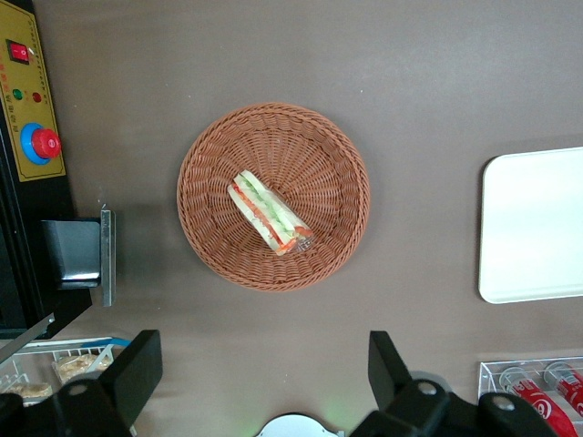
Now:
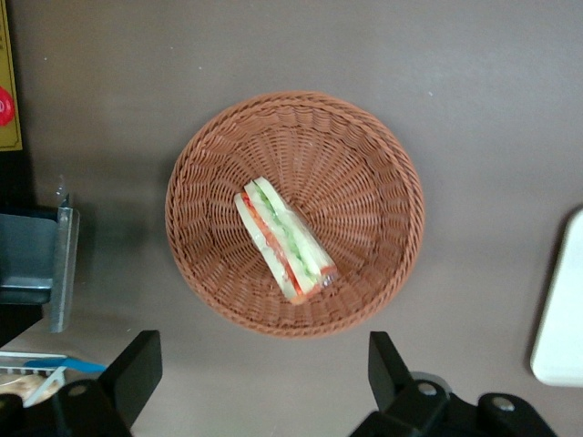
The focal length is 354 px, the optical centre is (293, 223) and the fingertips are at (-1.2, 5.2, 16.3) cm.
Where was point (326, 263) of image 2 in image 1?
[300, 224]
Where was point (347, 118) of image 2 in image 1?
[300, 117]
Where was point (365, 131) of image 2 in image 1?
[314, 125]
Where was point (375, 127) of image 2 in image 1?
[321, 120]
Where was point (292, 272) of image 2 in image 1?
[274, 232]
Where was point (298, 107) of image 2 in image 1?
[264, 115]
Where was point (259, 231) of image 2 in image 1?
[248, 208]
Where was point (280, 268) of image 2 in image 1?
[265, 230]
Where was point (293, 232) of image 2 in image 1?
[272, 204]
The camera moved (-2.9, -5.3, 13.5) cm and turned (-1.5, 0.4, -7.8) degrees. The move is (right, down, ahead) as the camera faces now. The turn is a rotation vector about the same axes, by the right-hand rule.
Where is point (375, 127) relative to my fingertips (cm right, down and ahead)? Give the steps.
Same point in image 1: (321, 120)
Lens distortion: small
Corrected for the turn = (321, 120) rotated by (1.5, -0.4, 7.8) degrees = (333, 115)
Parallax in x = 333 - 375 = -42 px
Pixels from centre = 333 - 293 = 40 px
Depth = (focal length * move right - pixels from centre * move ahead) / parallax = (354 * (-2.9) - 40 * 13.5) / (-42) = (-1026.6 - 540) / (-42) = -1566.6 / (-42) = 37.3 cm
Right of the camera = (x - centre x) * depth / focal length = (375 - 293) * 37.3 / 354 = 8.6 cm
Down from the camera = (y - centre y) * depth / focal length = (127 - 223) * 37.3 / 354 = -10.1 cm
Offset = (right, down, depth) - fingertips = (8.6, -10.1, 37.3) - (-1.2, 5.2, 16.3) = (9.8, -15.3, 21.0) cm
Would the fingertips close on that exact spot? no
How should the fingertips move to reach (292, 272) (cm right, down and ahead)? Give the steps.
Same point in image 1: (274, 232)
Lens distortion: small
Corrected for the turn = (274, 232) rotated by (1.5, -0.4, 7.8) degrees = (271, 220)
Parallax in y = 220 - 272 = -52 px
Pixels from centre = 220 - 223 = -3 px
Depth = (focal length * move down - pixels from centre * move ahead) / parallax = (354 * (-5.3) - (-3) * 13.5) / (-52) = (-1876.2 - (-40.5)) / (-52) = -1835.7 / (-52) = 35.3 cm
Right of the camera = (x - centre x) * depth / focal length = (292 - 293) * 35.3 / 354 = -0.1 cm
Down from the camera = (y - centre y) * depth / focal length = (272 - 223) * 35.3 / 354 = 4.9 cm
Offset = (right, down, depth) - fingertips = (-0.1, 4.9, 35.3) - (-1.2, 5.2, 16.3) = (1.1, -0.3, 19.0) cm
Would the fingertips close on that exact spot? no
